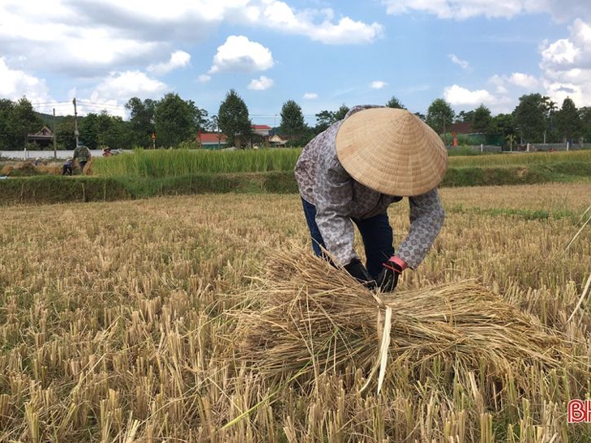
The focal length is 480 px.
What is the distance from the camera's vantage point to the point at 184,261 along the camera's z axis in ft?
12.2

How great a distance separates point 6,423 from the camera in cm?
158

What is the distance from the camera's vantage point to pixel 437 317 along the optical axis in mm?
1712

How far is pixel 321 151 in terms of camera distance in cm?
240

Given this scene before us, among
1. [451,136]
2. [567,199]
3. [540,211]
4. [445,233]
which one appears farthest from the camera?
[451,136]

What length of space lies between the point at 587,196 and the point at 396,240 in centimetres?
699

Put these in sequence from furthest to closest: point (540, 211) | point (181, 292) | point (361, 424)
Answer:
point (540, 211), point (181, 292), point (361, 424)

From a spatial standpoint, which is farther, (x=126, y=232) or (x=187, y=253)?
(x=126, y=232)

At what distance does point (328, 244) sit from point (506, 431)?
38.5 inches

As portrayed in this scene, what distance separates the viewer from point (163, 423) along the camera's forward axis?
145cm

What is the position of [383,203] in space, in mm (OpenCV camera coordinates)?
(452, -91, 2460)

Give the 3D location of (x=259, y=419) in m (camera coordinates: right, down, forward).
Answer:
(-0.11, 0.60, 1.47)

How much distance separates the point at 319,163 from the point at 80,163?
13764 mm

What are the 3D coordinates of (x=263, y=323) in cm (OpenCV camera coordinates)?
(-11, 37, 177)

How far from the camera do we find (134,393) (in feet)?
5.58

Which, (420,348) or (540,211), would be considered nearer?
(420,348)

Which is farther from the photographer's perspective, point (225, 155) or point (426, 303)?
point (225, 155)

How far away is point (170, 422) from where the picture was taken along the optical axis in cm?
153

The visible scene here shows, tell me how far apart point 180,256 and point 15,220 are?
171 inches

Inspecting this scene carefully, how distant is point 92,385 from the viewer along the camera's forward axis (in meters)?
1.75

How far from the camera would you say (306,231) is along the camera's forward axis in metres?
5.49

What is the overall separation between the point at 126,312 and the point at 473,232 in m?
3.73

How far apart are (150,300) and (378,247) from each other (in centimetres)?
136
